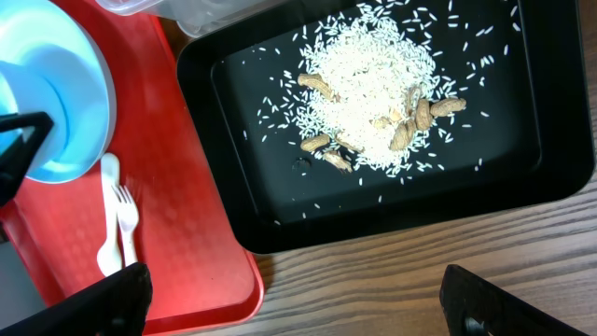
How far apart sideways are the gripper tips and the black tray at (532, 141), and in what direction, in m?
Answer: right 0.183 meters
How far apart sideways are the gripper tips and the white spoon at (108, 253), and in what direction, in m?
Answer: left 0.214 meters
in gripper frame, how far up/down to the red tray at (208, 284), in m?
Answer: down 0.183 meters
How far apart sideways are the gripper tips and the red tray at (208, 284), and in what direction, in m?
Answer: left 0.097 meters
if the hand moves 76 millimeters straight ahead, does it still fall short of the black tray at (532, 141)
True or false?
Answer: true
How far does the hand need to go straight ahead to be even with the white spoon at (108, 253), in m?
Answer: 0.197 meters
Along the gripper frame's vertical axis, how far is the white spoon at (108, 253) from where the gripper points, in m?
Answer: down 0.160 meters
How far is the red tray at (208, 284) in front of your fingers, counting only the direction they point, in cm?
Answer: 17.5 centimeters
